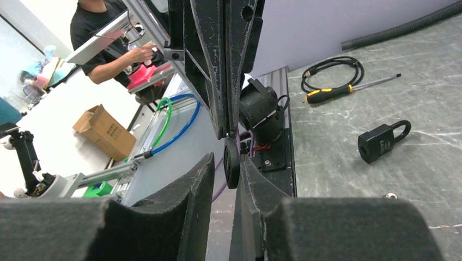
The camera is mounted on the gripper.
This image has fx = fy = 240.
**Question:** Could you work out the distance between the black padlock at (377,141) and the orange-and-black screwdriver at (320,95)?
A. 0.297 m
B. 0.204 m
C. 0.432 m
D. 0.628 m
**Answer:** B. 0.204 m

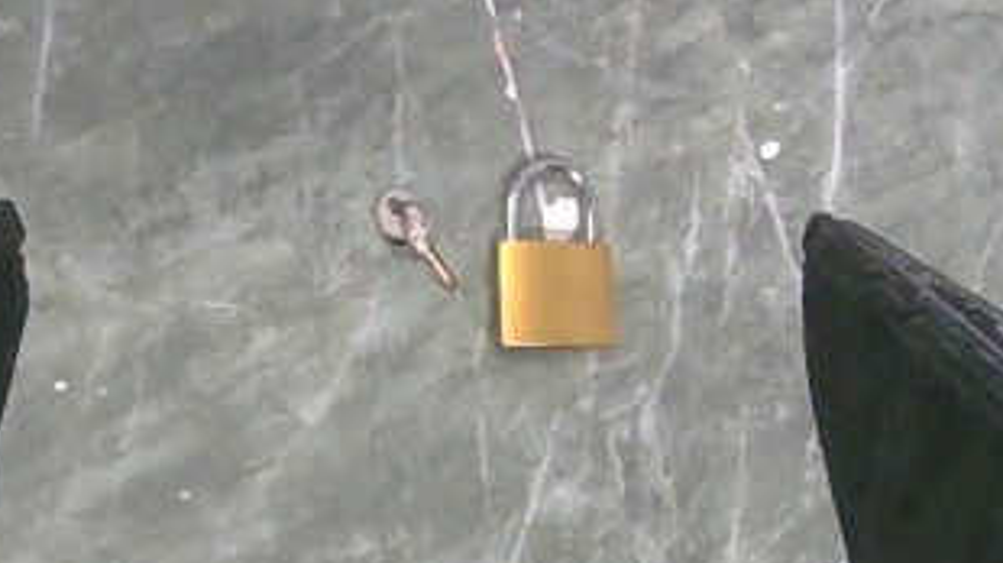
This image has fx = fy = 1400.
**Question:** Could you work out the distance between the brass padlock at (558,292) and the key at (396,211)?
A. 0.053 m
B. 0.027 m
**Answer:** A. 0.053 m

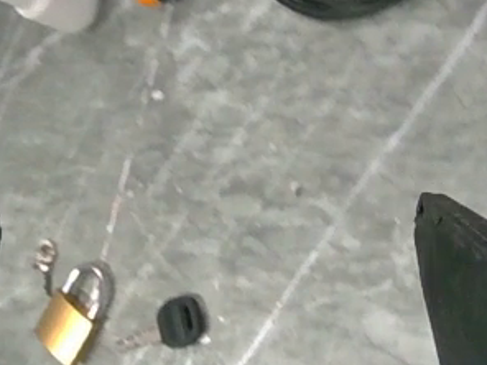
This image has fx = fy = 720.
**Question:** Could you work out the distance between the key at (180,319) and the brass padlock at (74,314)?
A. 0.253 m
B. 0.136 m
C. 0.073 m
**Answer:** C. 0.073 m

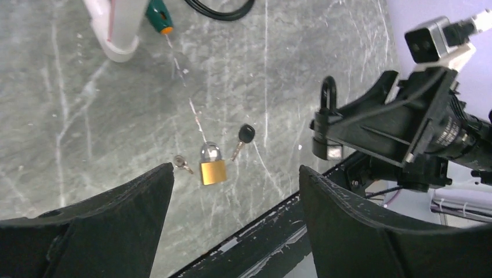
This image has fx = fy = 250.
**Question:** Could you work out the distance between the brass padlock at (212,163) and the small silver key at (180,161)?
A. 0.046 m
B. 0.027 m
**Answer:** A. 0.046 m

